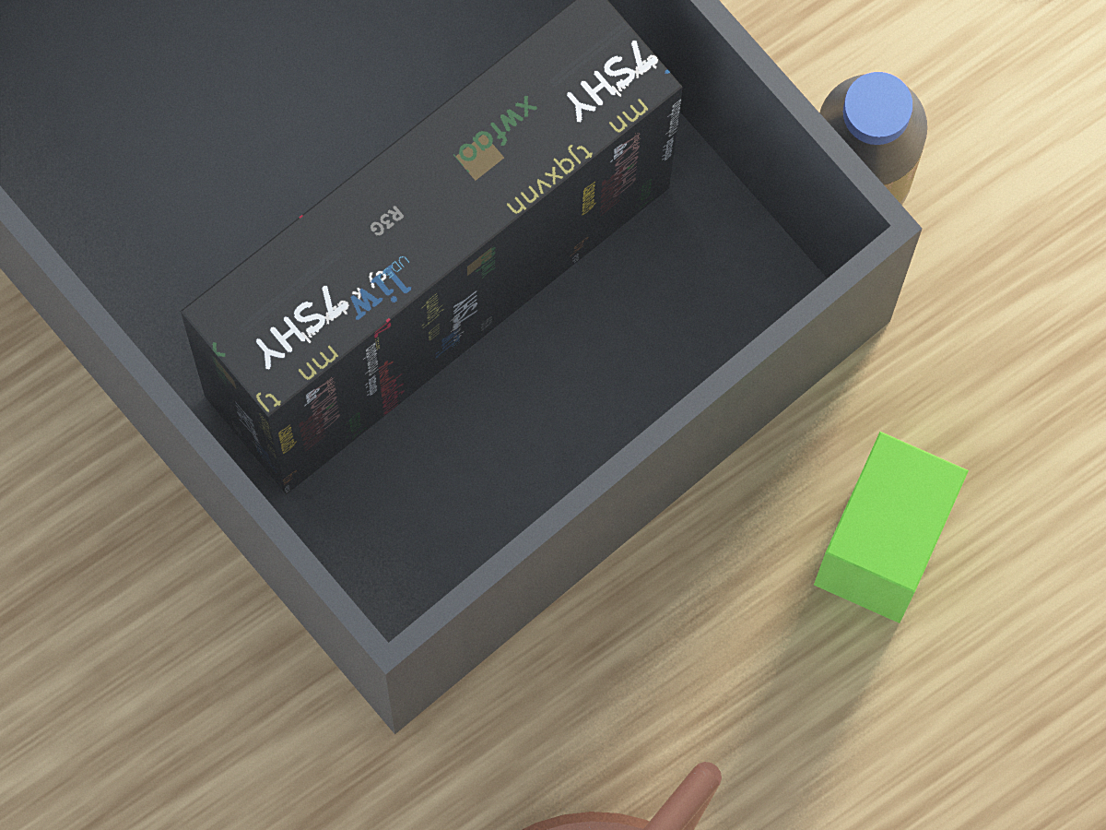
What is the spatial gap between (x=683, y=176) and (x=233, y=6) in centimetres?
22.7

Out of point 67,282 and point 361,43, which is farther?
point 361,43

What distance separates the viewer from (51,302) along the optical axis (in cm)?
205.6

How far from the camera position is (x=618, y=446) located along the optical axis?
2140 mm

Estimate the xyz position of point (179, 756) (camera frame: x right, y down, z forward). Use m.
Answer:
(-0.170, 0.155, 2.110)

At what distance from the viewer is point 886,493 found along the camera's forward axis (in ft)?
6.750

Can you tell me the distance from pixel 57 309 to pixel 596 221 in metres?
0.250

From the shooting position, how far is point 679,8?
203.9 cm

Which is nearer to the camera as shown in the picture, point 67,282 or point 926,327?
point 67,282

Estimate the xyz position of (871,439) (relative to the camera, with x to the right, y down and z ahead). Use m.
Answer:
(0.147, 0.011, 2.145)

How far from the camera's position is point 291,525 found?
2.130 m

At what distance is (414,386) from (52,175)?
0.199 meters

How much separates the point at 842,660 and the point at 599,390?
16.8cm

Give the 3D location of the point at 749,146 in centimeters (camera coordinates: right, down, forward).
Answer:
(8.9, -12.2, 210.6)

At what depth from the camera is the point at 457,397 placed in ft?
7.034

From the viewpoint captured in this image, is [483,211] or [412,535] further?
[412,535]

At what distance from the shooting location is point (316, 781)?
6.916 feet

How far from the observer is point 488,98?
2.001m

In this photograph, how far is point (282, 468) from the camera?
2078 millimetres

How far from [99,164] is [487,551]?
25.8 centimetres

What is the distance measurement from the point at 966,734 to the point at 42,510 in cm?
43.6
